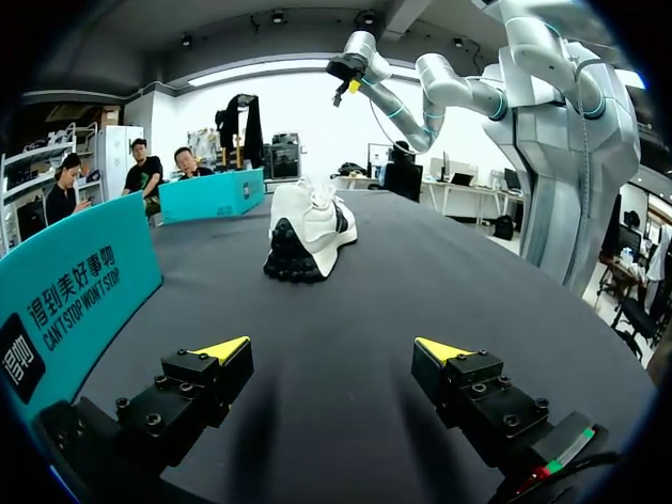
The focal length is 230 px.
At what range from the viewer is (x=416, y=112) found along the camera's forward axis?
302.6 centimetres

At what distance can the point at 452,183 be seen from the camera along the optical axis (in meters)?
3.065

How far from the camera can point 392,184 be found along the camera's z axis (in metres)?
2.408

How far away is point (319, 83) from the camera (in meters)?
2.791

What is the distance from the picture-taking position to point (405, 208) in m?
0.759

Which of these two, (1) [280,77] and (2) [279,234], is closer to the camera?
(2) [279,234]

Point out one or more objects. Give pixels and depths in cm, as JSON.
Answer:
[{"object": "sneaker", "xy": [309, 230], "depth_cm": 27.3}]

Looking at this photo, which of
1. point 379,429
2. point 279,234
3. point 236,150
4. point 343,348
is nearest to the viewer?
point 379,429

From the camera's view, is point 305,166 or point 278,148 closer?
point 278,148

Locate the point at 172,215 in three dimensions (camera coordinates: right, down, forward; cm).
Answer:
(-54.1, -12.5, 60.0)

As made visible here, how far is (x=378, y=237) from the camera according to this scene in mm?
447

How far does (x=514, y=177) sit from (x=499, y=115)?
13.871 feet

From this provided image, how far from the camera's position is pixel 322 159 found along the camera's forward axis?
3.239m

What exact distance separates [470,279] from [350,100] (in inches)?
140.09

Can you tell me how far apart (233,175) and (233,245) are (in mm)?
294

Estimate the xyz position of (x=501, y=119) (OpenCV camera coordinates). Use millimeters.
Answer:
(575, -465, 521)

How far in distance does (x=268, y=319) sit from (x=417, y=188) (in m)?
2.548

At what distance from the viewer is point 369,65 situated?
1.904 feet
